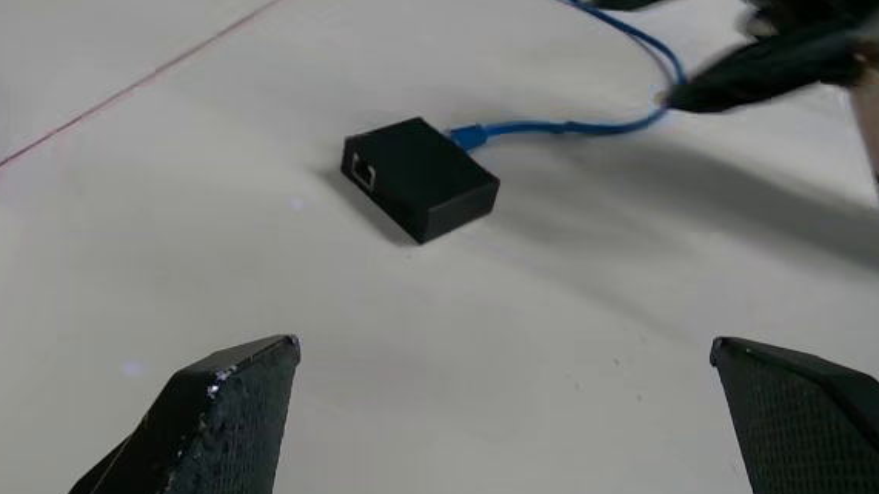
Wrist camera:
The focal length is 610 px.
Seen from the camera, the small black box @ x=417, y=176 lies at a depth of 25 cm.
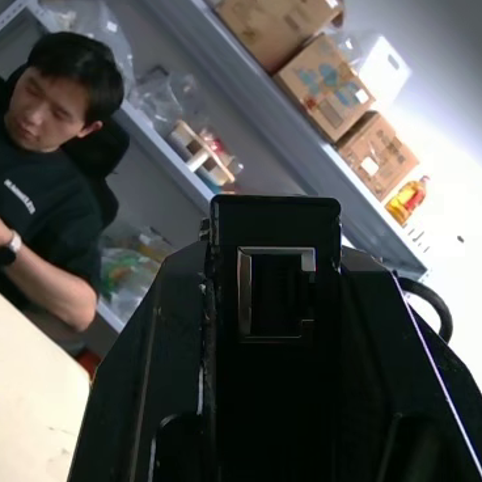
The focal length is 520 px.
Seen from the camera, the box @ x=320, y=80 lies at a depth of 154 cm.
